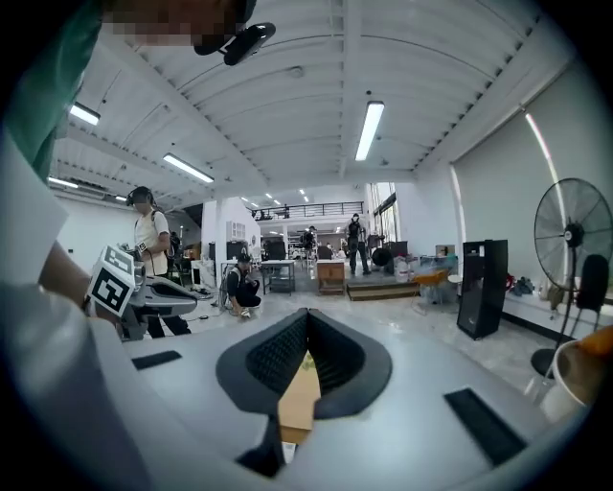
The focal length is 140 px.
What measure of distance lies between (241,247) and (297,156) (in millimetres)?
2832

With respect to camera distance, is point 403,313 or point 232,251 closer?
point 403,313

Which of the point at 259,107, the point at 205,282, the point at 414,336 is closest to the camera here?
the point at 414,336

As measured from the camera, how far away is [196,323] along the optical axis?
5.418ft

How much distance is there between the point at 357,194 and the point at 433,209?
12.990 feet

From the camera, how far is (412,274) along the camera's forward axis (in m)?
2.935

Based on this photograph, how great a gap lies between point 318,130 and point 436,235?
3181 mm

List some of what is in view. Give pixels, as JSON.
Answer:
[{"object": "desk", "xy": [299, 397]}]

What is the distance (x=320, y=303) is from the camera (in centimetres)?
274.2

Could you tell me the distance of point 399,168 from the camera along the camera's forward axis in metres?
3.108

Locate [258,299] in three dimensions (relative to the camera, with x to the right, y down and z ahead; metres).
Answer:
(-0.883, 1.039, 2.270)

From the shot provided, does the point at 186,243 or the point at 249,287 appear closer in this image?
the point at 249,287

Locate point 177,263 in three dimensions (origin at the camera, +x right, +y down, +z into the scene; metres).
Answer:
(-4.224, 0.782, 3.612)

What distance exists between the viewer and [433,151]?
7.072 feet

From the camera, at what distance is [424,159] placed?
99.54 inches

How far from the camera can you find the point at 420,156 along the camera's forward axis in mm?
2488

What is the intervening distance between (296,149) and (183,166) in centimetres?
212.6

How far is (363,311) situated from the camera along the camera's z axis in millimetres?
2240
